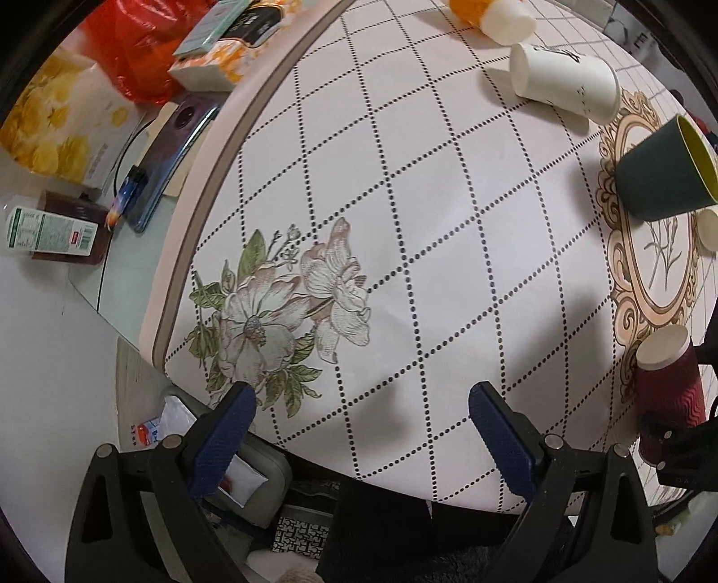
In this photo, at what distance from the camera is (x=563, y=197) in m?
0.160

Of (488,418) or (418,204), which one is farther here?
(418,204)

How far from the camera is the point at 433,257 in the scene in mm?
177

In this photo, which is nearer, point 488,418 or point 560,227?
point 488,418

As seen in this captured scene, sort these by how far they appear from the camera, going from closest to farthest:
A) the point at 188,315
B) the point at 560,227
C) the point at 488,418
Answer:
the point at 488,418 < the point at 560,227 < the point at 188,315

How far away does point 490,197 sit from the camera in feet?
0.556

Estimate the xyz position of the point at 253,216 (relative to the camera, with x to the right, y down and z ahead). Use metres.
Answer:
(-0.084, -0.068, 0.195)

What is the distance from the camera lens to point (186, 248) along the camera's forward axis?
205 millimetres

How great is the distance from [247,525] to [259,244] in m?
0.757

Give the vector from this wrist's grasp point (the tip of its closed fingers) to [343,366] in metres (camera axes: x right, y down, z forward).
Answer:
(-0.012, 0.008, 0.056)

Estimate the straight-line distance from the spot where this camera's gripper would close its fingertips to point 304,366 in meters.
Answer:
0.073

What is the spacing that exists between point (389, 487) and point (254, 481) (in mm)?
478

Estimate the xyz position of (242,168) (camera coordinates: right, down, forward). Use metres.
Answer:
(-0.100, -0.115, 0.196)

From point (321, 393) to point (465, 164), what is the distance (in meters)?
0.197

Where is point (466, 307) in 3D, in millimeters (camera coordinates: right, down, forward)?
(71, 2, 174)

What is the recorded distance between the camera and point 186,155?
0.672 ft

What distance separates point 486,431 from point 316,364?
127 mm

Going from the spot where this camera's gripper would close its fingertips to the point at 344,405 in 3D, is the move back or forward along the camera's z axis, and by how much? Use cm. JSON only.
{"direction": "forward", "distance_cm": 5.7}

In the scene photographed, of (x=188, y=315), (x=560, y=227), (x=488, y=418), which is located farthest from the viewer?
(x=188, y=315)

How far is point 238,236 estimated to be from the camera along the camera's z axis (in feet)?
0.645

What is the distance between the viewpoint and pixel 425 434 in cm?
17.9

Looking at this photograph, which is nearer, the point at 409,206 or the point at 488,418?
the point at 488,418

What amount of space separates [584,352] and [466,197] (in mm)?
152

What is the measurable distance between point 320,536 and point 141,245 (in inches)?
27.60

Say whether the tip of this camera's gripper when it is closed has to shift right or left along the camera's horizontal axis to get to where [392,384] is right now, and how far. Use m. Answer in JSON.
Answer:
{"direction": "right", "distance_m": 0.022}

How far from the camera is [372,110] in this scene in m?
0.179

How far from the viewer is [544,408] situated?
0.166m
